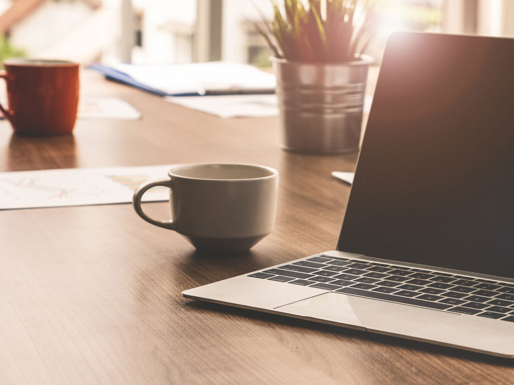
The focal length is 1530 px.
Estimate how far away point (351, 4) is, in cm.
179.4
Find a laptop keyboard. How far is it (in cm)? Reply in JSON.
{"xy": [448, 291], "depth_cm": 117.9}
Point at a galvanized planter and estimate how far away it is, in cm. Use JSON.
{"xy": [321, 104], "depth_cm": 183.7}
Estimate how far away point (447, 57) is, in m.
1.323
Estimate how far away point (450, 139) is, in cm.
130.4
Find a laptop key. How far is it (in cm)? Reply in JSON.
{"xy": [393, 298], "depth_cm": 115.4}
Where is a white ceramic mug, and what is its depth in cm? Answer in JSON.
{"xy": [218, 204], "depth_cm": 128.5}
